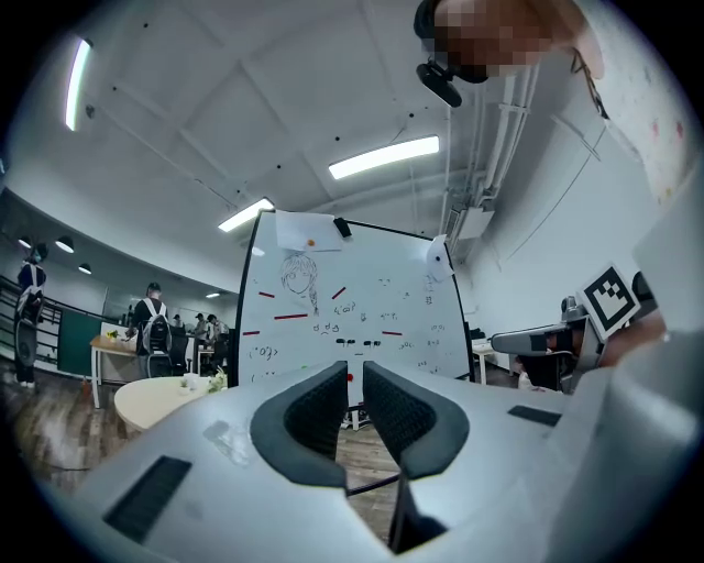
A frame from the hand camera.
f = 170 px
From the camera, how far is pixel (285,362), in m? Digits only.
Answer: 0.551
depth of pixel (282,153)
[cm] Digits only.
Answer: 205.6
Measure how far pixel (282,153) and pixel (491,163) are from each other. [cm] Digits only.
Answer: 288.1
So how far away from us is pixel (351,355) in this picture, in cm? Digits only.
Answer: 63.9
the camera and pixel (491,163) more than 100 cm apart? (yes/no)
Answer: yes
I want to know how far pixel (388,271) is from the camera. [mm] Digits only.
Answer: 843
